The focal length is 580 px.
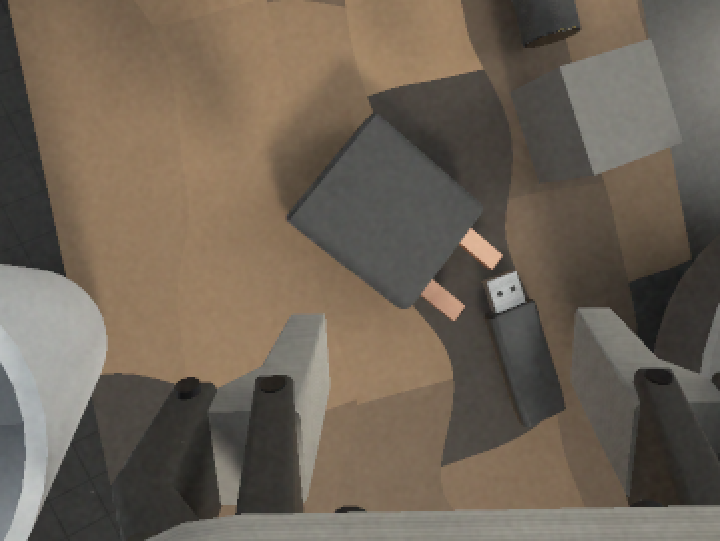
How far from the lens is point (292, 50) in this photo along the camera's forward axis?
189 mm

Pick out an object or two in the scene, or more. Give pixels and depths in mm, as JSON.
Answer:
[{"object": "USB stick", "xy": [521, 352], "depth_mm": 204}, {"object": "plug", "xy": [391, 216], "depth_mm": 180}, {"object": "cube", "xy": [597, 114], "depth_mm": 173}]

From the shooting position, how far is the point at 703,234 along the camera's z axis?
0.742 feet

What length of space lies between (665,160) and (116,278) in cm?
20.4

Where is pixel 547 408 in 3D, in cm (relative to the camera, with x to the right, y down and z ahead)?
(6.7, 4.8, 20.7)

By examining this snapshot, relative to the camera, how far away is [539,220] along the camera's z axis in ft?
0.69

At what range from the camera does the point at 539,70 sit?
206mm

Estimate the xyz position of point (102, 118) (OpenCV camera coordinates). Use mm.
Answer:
(-78, -47, 180)

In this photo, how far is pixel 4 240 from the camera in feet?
0.59

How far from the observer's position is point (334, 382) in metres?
0.20

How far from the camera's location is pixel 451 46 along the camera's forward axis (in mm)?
199

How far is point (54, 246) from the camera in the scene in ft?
0.60
